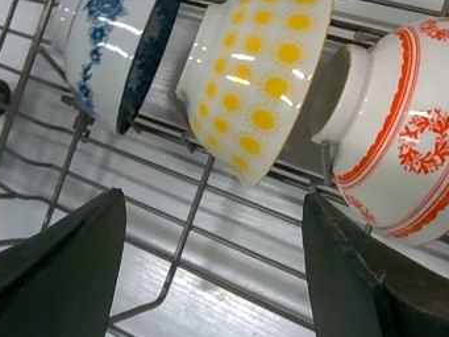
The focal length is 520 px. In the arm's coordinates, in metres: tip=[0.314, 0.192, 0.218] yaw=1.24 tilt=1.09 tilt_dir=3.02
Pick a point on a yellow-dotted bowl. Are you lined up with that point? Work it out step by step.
Yellow-dotted bowl: at (262, 75)
Spot straight below the gripper: (336, 219)
Error right in the picture ≈ -0.010 m
Error up in the picture ≈ 0.062 m
Picture right, in the arm's axes = (cos(yaw), sin(yaw)) = (cos(1.24), sin(1.24)) = (0.325, 0.946)
Picture up, in the arm's axes = (-sin(yaw), cos(yaw)) = (-0.946, 0.325)
Move = error right · picture right + error up · picture up = -0.010 · (0.325, 0.946) + 0.062 · (-0.946, 0.325) = (-0.062, 0.011) m
Goal = tip + move = (0.314, 0.192) + (-0.062, 0.011) = (0.252, 0.203) m
Length of the move = √((-0.062)² + 0.011²) = 0.063 m
Lined up (within 0.02 m)? 0.063 ≥ 0.02, so no
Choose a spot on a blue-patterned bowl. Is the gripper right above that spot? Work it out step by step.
Blue-patterned bowl: at (117, 38)
Spot straight below the gripper: (336, 219)
Error right in the picture ≈ -0.087 m
Error up in the picture ≈ 0.091 m
Picture right, in the arm's axes = (cos(yaw), sin(yaw)) = (cos(1.24), sin(1.24)) = (0.325, 0.946)
Picture up, in the arm's axes = (-sin(yaw), cos(yaw)) = (-0.946, 0.325)
Move = error right · picture right + error up · picture up = -0.087 · (0.325, 0.946) + 0.091 · (-0.946, 0.325) = (-0.114, -0.053) m
Goal = tip + move = (0.314, 0.192) + (-0.114, -0.053) = (0.200, 0.139) m
Length of the move = √((-0.114)² + (-0.053)²) = 0.126 m
Lined up (within 0.02 m)? 0.126 ≥ 0.02, so no
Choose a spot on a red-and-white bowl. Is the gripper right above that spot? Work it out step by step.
Red-and-white bowl: at (432, 125)
Spot straight below the gripper: (336, 219)
Error right in the picture ≈ 0.060 m
Error up in the picture ≈ 0.033 m
Picture right, in the arm's axes = (cos(yaw), sin(yaw)) = (cos(1.24), sin(1.24)) = (0.325, 0.946)
Picture up, in the arm's axes = (-sin(yaw), cos(yaw)) = (-0.946, 0.325)
Move = error right · picture right + error up · picture up = 0.060 · (0.325, 0.946) + 0.033 · (-0.946, 0.325) = (-0.012, 0.067) m
Goal = tip + move = (0.314, 0.192) + (-0.012, 0.067) = (0.302, 0.259) m
Length of the move = √((-0.012)² + 0.067²) = 0.068 m
Lined up (within 0.02 m)? 0.068 ≥ 0.02, so no
